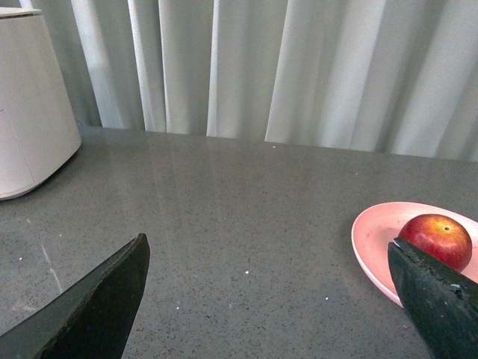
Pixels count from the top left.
I need to center on the apple. Shift left or right? Answer in JSON.
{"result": "right"}
How far ahead of the fingertips, in the direction they point, is the apple? (in centimetres) Answer in JSON.
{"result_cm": 20.5}
